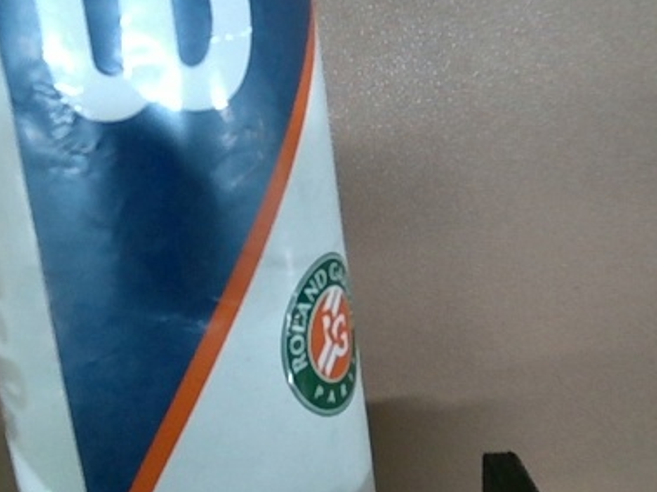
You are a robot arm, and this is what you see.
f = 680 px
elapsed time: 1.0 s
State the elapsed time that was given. 1.0 s
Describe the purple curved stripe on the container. The curved stripe is orange, not purple.
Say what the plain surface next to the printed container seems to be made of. It looks like a smooth, slightly glossy hard material, perhaps laminate or painted board, though the photo doesn't make it certain.
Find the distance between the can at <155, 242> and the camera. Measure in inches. About 4.3 inches
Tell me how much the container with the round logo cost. I can't tell its price from the photo.
